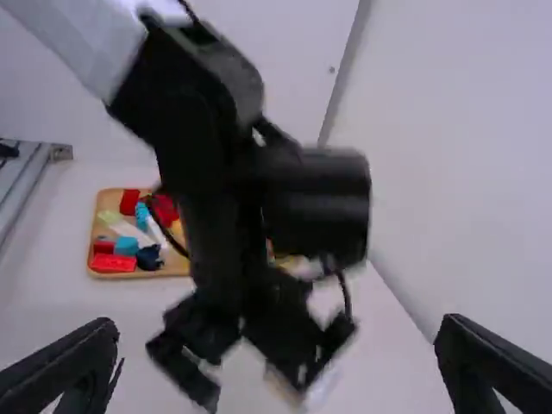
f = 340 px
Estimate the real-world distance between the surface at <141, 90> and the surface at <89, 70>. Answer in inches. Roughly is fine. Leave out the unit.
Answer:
1
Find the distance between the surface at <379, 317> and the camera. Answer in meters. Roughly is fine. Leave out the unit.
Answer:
0.60
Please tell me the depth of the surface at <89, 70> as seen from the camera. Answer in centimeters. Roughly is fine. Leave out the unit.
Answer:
17
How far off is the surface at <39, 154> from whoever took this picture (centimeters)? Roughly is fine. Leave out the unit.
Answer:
72
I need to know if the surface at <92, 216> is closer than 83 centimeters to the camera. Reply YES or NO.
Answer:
YES
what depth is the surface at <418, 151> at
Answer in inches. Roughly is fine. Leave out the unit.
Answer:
26
